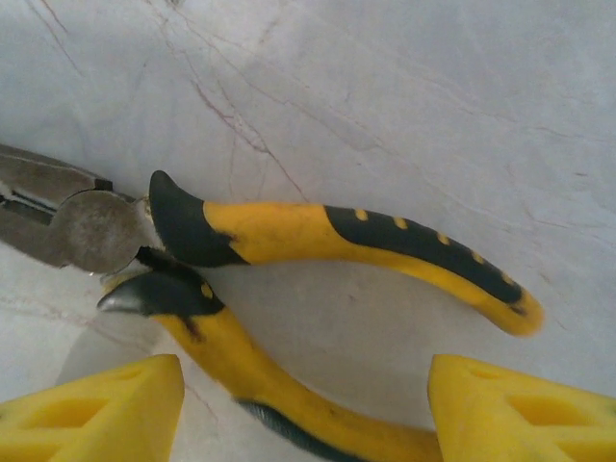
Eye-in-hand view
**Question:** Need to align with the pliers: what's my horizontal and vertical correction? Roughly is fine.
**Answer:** Centering the claw on the pliers means moving it 51 millimetres to the left and 40 millimetres up.

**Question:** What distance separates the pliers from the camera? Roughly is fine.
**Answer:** The pliers sits 80 millimetres from the camera.

